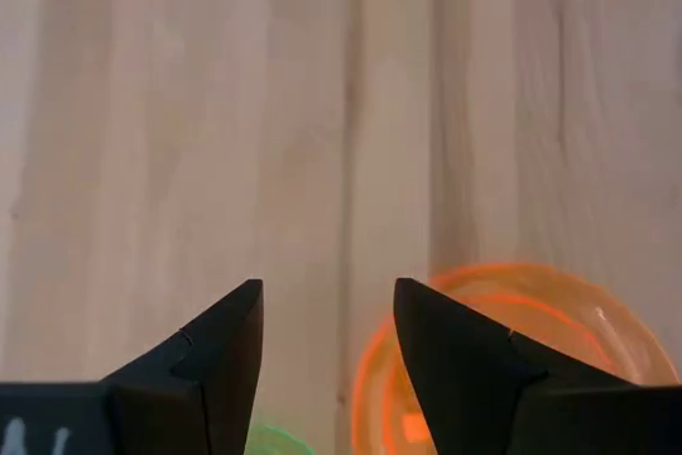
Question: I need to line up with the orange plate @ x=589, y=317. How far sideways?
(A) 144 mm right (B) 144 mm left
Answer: (A) 144 mm right

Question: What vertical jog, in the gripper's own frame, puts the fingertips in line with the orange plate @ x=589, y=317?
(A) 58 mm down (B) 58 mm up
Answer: (A) 58 mm down

